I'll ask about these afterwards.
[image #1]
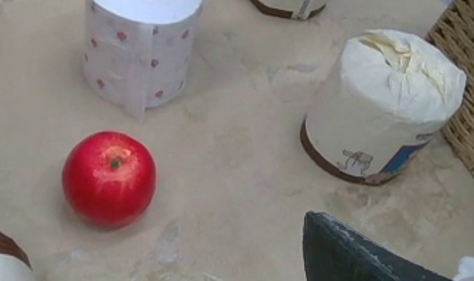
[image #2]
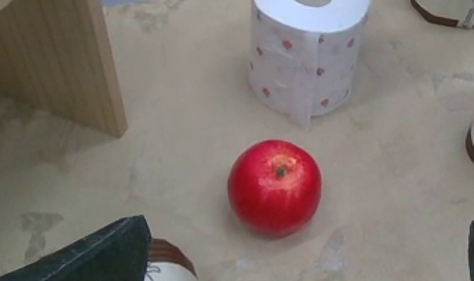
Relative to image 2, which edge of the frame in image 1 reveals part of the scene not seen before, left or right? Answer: right
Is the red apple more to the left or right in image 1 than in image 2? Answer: left
